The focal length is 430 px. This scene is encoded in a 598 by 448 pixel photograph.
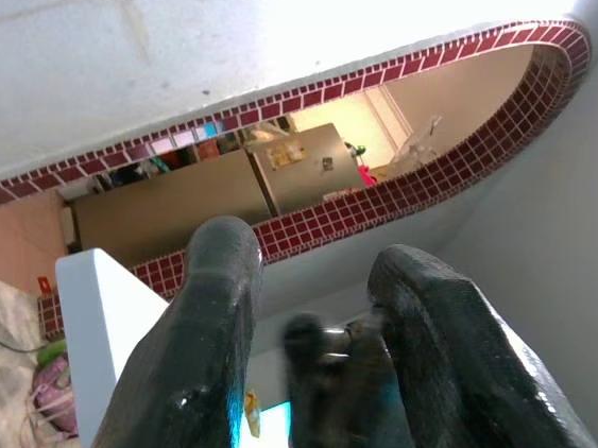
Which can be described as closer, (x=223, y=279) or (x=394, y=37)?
(x=223, y=279)

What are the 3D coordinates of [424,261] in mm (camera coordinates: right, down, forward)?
(25, 7, 85)

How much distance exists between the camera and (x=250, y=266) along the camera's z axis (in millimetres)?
86

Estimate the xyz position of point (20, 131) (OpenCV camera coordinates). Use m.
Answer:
(-0.519, -0.173, 0.777)

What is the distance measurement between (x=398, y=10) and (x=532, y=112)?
3.207 ft

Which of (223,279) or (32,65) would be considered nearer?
(223,279)

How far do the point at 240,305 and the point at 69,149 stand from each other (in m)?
0.911

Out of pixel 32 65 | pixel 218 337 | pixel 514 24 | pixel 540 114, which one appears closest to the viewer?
pixel 218 337

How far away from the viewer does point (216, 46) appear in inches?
31.41

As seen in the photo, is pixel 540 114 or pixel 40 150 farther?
pixel 540 114

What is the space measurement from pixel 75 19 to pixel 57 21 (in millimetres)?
27

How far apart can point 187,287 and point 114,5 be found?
75.7cm

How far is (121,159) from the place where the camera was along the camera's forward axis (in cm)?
89.4

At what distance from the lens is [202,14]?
742 mm

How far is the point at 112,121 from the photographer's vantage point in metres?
0.839

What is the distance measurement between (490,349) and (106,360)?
410 millimetres

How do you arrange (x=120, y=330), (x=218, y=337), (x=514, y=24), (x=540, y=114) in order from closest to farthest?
(x=218, y=337) → (x=120, y=330) → (x=514, y=24) → (x=540, y=114)

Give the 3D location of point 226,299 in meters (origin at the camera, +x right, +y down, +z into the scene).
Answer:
(-0.012, 0.012, 0.068)

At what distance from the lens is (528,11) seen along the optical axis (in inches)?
41.26

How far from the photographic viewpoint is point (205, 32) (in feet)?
2.527

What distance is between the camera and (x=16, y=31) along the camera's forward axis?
2.111 feet

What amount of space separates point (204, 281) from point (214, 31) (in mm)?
802

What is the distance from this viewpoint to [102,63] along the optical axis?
0.741 m
